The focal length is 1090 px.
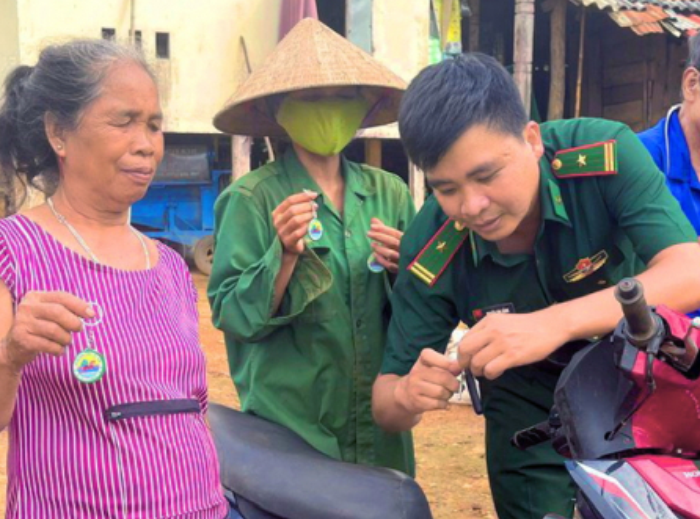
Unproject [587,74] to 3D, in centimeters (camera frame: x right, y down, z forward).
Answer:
(332, -257, 1523)

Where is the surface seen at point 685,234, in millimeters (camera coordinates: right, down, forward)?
(690, -52, 2213)

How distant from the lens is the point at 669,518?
1.66 meters

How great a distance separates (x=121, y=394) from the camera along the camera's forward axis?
1.97 m

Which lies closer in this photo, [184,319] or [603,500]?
[603,500]

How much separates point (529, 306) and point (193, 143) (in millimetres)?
11209

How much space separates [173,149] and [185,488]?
37.4ft

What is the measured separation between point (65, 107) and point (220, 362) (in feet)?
23.2

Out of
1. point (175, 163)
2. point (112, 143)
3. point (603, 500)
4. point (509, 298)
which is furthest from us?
point (175, 163)

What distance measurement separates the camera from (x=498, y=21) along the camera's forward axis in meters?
15.4

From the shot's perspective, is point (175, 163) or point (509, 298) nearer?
point (509, 298)

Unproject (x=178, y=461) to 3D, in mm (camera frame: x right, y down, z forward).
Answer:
(-314, 373, 2020)

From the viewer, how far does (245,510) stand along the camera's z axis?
231 centimetres

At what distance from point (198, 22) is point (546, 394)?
10574 mm

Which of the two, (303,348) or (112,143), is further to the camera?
(303,348)

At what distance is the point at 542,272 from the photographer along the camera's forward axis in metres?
2.35

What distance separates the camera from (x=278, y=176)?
2.78 meters

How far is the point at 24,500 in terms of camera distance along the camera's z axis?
1.95 meters

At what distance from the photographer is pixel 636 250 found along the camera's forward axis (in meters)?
2.26

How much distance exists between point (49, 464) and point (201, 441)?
0.94ft

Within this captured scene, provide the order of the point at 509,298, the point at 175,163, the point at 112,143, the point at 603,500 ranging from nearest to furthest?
the point at 603,500, the point at 112,143, the point at 509,298, the point at 175,163

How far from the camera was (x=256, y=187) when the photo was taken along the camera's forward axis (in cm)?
274

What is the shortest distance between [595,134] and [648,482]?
841mm
